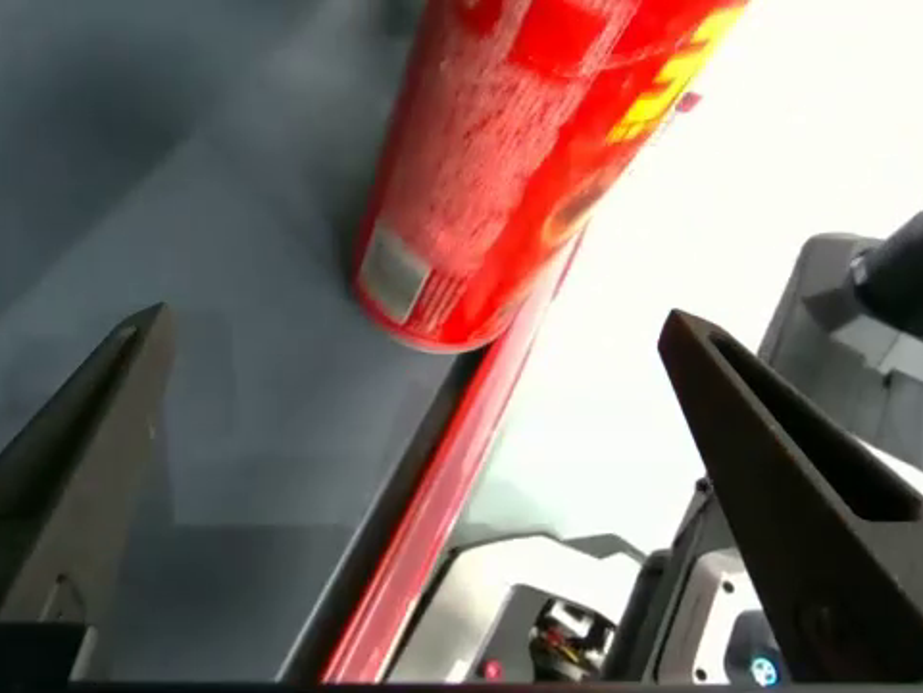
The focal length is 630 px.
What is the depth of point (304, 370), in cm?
21.6
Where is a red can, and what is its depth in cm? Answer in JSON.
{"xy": [548, 79], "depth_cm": 13.1}
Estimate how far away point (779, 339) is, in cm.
49.0
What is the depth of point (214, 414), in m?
0.203
